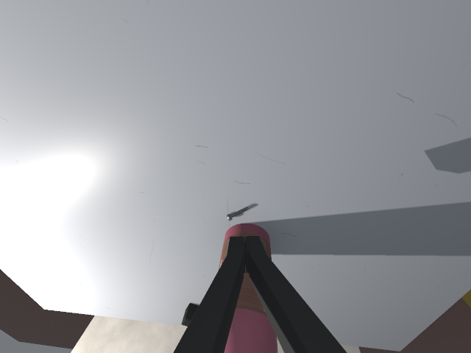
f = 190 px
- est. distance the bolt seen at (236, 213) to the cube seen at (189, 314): 23.8 cm
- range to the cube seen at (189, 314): 32.1 cm
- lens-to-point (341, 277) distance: 25.6 cm
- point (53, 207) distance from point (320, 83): 33.4 cm
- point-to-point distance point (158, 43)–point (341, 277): 33.3 cm
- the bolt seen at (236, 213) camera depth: 20.9 cm
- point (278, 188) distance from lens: 19.3 cm
